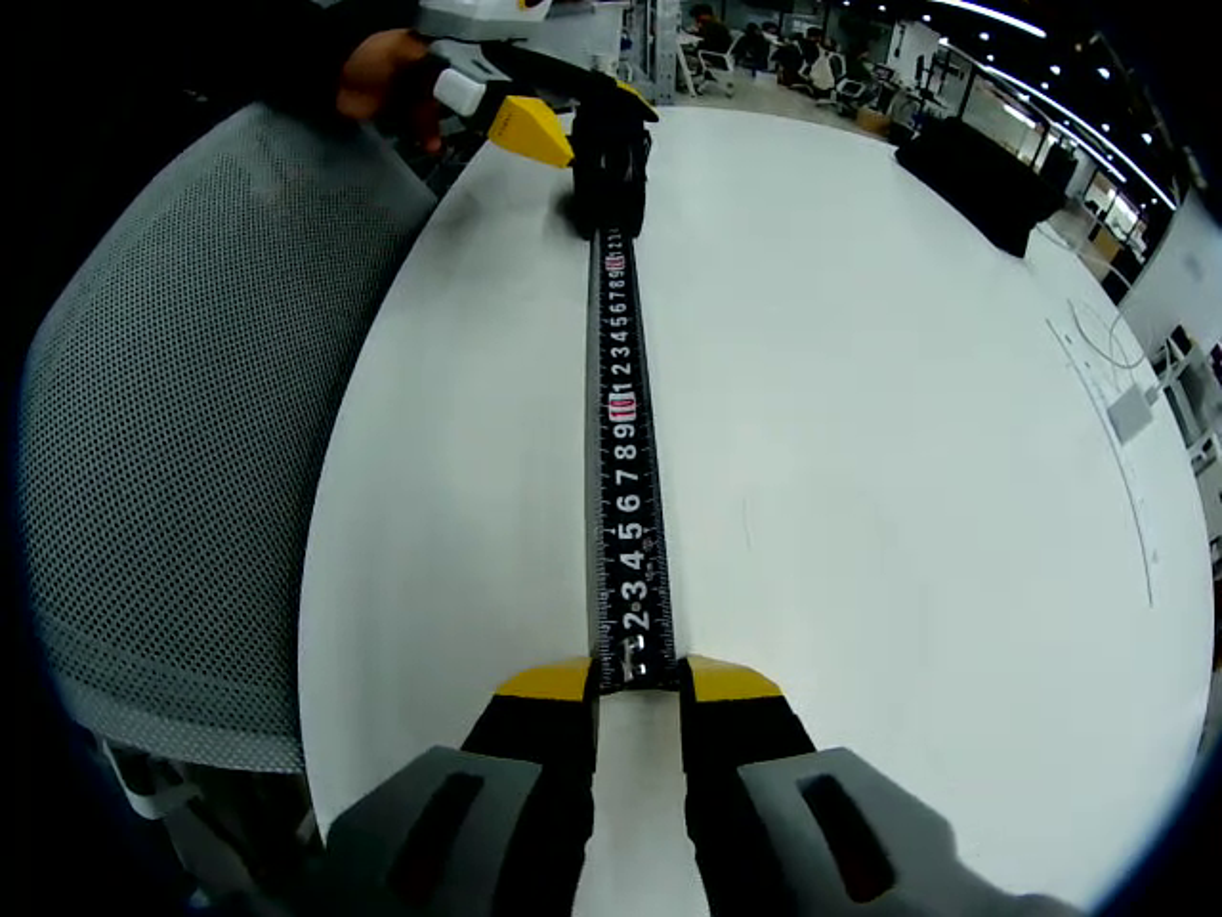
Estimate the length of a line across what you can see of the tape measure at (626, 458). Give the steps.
Real size ≈ 2.2 cm
Opposite edges: (594, 461), (655, 456)
Size in pixels = √((655 − 594)² + (461 − 456)²) = 61 px
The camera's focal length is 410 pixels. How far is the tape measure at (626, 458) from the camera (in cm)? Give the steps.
Distance from the camera = focal length × real size / size in pixels = 410 × 2.2 / 61 = 14.8 cm
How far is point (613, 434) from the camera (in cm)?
15.2
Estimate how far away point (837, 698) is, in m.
0.12
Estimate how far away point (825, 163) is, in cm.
31.2
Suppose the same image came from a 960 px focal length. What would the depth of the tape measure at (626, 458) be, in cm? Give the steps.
Distance from the camera = focal length × real size / size in pixels = 960 × 2.2 / 61 = 34.6 cm
